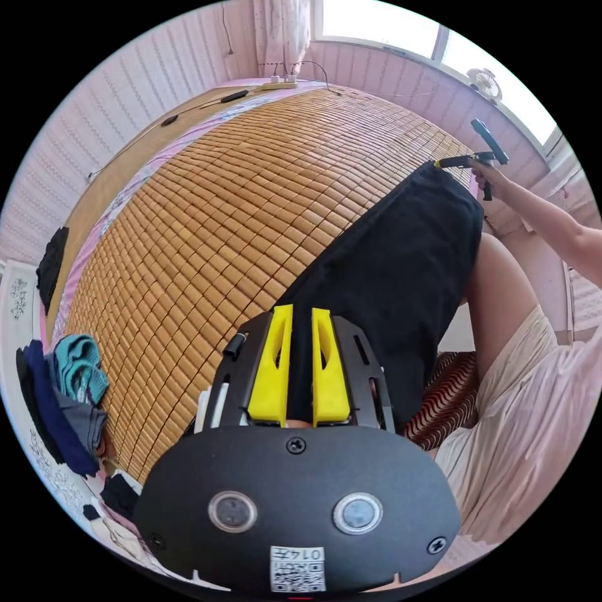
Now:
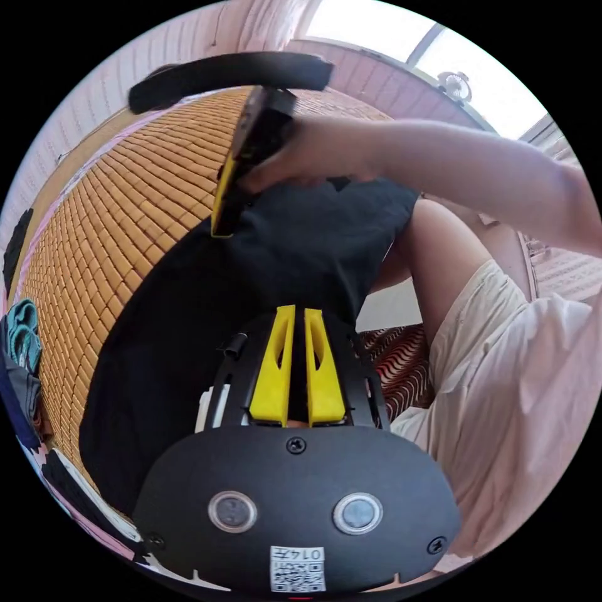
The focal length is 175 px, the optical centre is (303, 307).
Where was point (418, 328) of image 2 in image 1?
[470, 357]
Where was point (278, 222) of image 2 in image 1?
[376, 282]
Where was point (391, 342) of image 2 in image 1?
[445, 367]
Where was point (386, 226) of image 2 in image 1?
[457, 273]
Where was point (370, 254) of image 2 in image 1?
[446, 306]
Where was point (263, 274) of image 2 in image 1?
[371, 336]
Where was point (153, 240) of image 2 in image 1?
[249, 290]
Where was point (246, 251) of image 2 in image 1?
[355, 315]
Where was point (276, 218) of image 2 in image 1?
[375, 278]
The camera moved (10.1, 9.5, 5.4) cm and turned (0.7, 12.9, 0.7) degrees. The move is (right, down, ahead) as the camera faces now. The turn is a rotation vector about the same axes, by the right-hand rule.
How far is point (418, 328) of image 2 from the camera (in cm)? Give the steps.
Same point in image 1: (470, 357)
Lens distortion: too large to triangulate
Depth ≈ 44.7 cm
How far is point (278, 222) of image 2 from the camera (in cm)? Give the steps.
Same point in image 1: (376, 282)
Lens distortion: too large to triangulate
Depth ≈ 26.2 cm
